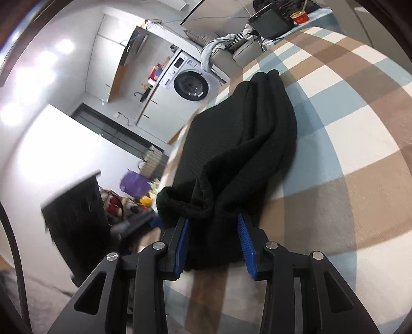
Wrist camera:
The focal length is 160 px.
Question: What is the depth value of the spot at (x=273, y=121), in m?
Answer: In this image, the depth of the spot at (x=273, y=121) is roughly 0.172m.

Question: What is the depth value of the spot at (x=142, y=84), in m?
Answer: In this image, the depth of the spot at (x=142, y=84) is roughly 2.675m.

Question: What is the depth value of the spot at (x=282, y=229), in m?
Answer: In this image, the depth of the spot at (x=282, y=229) is roughly 0.135m.

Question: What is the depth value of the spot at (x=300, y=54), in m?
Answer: In this image, the depth of the spot at (x=300, y=54) is roughly 0.235m.

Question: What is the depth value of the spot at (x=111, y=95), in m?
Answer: In this image, the depth of the spot at (x=111, y=95) is roughly 2.719m.

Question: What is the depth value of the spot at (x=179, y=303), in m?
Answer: In this image, the depth of the spot at (x=179, y=303) is roughly 0.180m.

